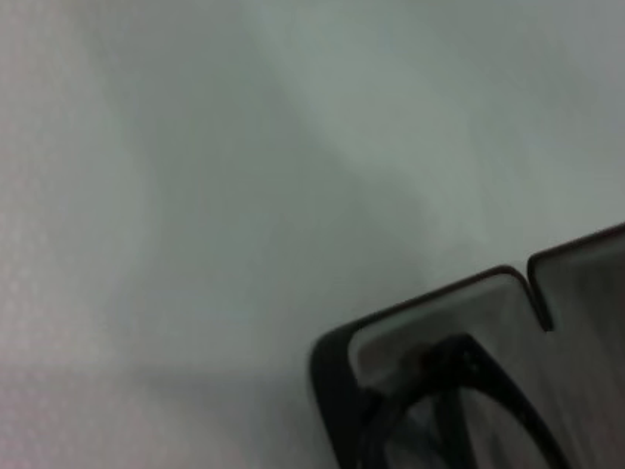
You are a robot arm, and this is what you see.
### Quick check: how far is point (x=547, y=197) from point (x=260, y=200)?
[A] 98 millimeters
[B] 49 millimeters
A

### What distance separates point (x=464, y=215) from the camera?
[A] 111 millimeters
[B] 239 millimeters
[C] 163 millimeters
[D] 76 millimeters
B

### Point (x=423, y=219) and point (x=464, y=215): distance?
15 millimeters

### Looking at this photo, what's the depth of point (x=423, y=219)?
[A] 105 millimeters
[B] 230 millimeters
B

